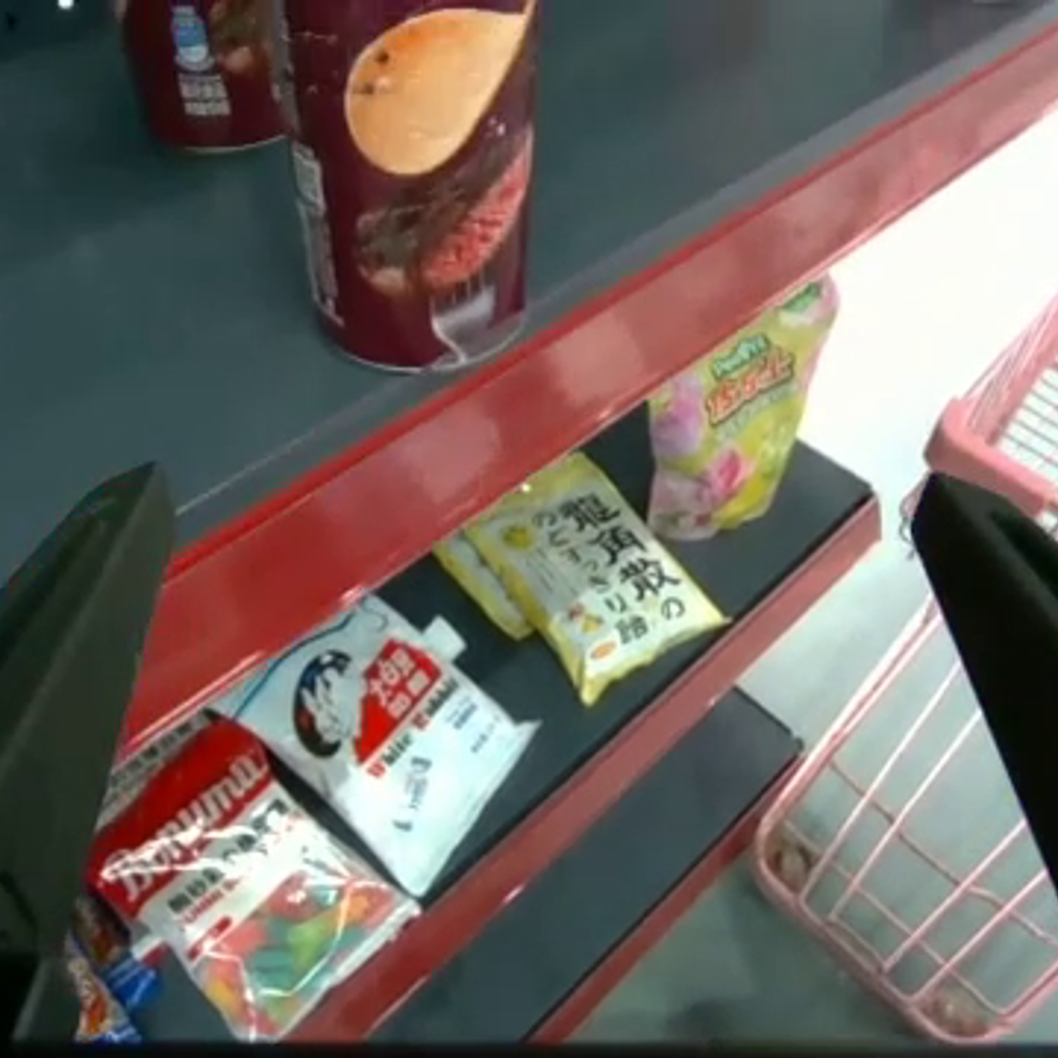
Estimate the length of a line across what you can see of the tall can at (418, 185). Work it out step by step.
Actual size ≈ 6.2 cm
Endpoints: (295, 185), (527, 185)
Apparent size = 527 - 295 = 232 px
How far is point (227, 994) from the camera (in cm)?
57.4
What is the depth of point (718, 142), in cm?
37.6
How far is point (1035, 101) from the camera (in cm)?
47.8
